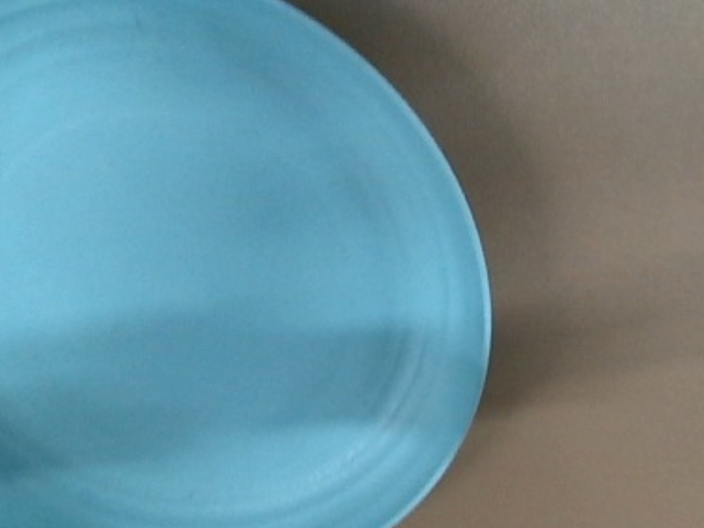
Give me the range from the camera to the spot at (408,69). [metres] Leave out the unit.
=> 0.207
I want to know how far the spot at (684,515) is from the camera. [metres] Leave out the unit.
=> 0.253
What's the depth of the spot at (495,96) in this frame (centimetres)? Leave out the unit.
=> 20.6
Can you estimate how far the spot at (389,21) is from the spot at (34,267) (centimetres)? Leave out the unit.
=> 13.4
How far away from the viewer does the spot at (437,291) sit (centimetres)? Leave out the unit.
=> 22.5
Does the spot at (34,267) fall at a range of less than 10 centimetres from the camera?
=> nope
